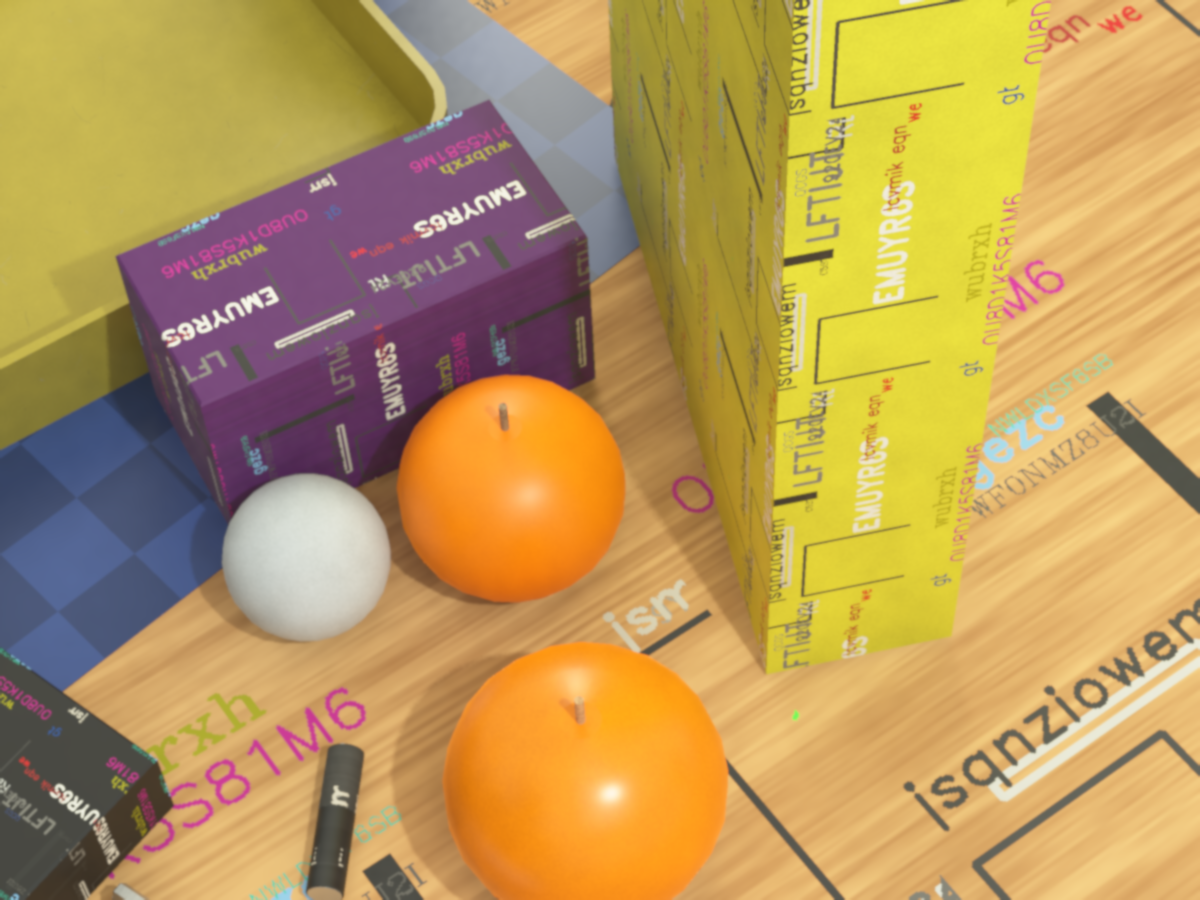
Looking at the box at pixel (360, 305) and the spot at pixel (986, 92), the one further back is the box at pixel (360, 305).
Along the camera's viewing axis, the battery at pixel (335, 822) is sixty-nine centimetres out.
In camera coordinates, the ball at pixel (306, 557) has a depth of seventy centimetres.
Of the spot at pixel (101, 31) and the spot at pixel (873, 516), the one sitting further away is the spot at pixel (101, 31).
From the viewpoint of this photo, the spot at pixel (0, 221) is eighty-three centimetres away.
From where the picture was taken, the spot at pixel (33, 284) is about eighty-two centimetres away.
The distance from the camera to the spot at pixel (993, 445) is seventy-seven centimetres.
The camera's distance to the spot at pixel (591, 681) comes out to sixty-five centimetres.
